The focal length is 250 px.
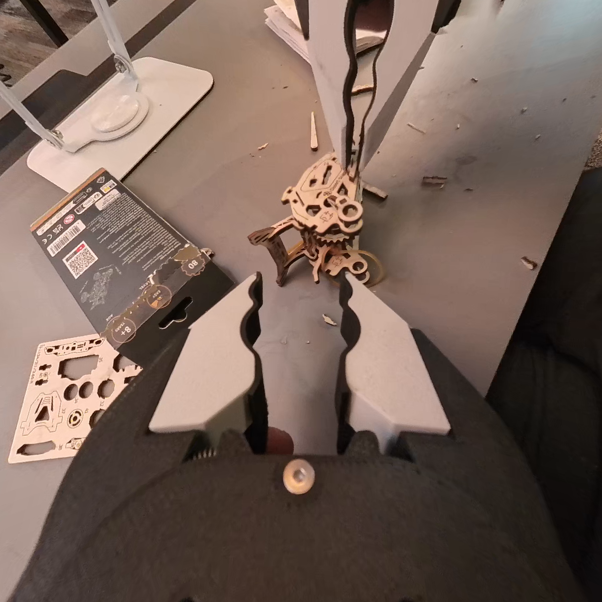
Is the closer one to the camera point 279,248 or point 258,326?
point 258,326

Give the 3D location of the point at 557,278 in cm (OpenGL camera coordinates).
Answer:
(18.7, 1.7, -18.4)

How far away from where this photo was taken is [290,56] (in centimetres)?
31.4

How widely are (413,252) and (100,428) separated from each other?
8.00 inches

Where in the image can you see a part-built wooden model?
[282,254]

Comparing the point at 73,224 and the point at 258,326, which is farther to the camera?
the point at 73,224

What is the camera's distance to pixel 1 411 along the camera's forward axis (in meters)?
0.206

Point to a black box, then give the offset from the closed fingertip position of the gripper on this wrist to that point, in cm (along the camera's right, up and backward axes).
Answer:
(124, 247), offset (-14.7, 2.9, -5.8)

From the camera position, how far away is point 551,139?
21.1cm

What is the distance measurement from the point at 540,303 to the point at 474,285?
5.1cm

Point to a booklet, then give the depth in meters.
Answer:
[286, 26], 0.320 meters

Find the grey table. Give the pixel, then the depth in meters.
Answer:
(456, 163), 0.218 meters

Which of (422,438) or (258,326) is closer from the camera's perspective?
(422,438)

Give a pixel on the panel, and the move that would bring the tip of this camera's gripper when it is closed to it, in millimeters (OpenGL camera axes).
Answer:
[320,192], offset (13, 55, -11)

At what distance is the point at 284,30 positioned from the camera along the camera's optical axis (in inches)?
12.58

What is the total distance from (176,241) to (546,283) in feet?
0.931

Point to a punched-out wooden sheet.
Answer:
(65, 400)

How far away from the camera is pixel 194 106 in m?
0.310

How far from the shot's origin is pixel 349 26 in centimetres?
12.5

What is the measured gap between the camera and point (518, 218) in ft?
0.627

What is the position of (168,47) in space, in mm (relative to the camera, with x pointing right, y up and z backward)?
(-195, 373, -372)

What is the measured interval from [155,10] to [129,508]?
67.7 cm

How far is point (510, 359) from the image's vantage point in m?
0.166
